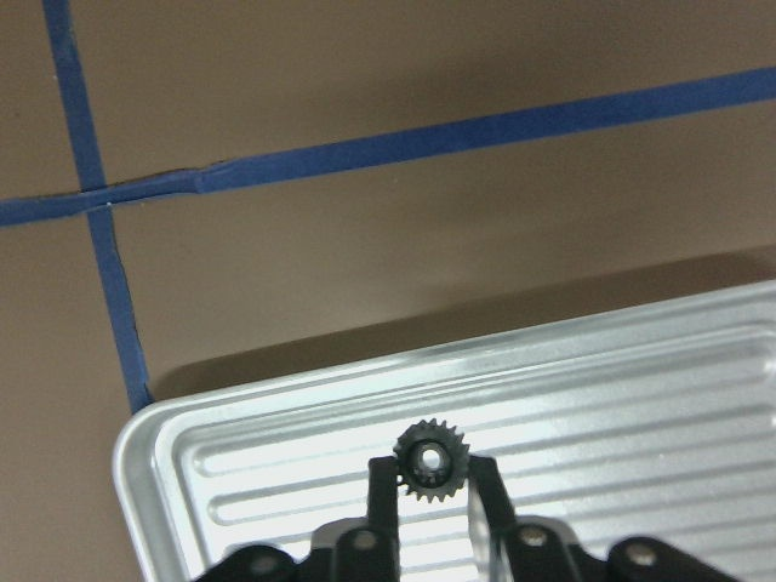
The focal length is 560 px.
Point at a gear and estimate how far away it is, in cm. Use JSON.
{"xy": [432, 455], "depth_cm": 15.8}
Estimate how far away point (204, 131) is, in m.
0.198
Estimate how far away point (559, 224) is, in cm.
18.9
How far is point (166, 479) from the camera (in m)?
0.214
